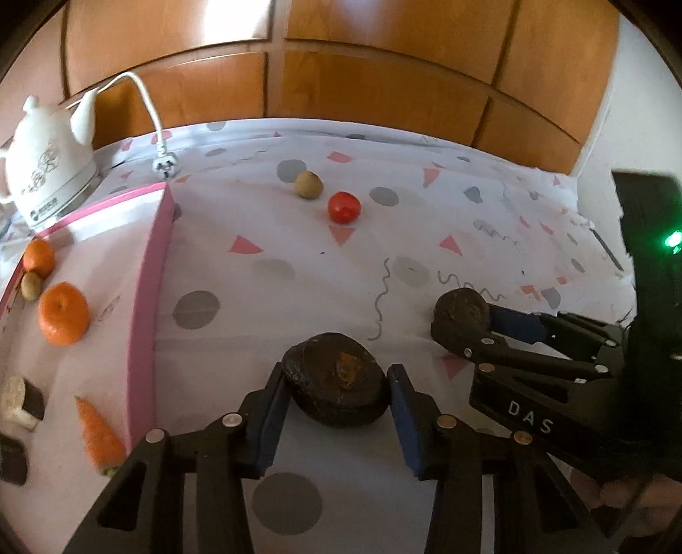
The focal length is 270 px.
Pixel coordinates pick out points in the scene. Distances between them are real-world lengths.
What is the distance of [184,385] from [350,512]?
0.10 meters

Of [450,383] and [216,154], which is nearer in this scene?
[450,383]

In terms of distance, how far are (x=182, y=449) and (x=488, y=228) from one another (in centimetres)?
32.5

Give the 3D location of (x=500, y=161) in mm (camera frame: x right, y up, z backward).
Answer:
(325, 244, -438)

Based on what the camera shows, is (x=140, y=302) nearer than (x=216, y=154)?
Yes

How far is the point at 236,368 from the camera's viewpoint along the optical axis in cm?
12.4

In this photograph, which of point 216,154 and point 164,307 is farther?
point 216,154

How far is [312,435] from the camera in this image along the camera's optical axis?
10.7cm

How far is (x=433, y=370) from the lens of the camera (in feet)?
0.47

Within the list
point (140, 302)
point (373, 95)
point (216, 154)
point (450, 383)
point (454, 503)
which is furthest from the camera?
point (373, 95)

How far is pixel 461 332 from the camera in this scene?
13.4cm

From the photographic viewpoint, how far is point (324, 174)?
26.6 cm

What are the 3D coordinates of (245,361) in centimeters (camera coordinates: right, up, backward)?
(-5.0, -4.3, -12.8)

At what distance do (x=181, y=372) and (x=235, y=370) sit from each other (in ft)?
0.10

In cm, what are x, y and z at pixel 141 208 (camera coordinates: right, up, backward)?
(-17.5, 6.5, -18.2)

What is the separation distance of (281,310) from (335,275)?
47 mm

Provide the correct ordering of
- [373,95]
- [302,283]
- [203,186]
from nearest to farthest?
[302,283]
[203,186]
[373,95]

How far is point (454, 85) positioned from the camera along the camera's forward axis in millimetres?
341

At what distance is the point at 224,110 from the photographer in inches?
12.70

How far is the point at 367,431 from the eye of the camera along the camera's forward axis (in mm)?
112

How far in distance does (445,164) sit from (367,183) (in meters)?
0.18

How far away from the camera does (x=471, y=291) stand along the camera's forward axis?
16.5 cm

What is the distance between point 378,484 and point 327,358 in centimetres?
6.6
